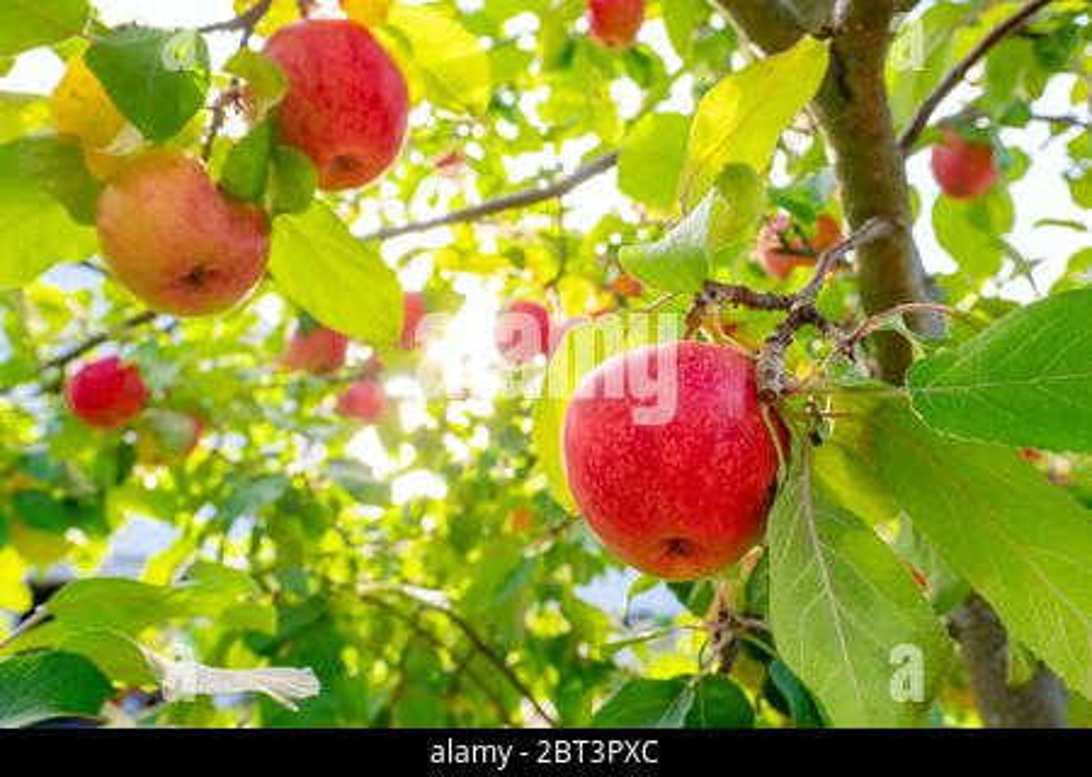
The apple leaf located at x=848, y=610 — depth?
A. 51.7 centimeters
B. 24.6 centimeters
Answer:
A.
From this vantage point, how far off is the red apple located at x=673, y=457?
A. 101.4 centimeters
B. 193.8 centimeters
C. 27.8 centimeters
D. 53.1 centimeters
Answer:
D.
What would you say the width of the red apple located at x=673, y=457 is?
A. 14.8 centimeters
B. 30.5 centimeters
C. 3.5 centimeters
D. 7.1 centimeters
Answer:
D.
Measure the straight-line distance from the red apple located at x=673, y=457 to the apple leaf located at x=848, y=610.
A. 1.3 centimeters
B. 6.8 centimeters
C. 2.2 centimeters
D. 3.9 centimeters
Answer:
B.
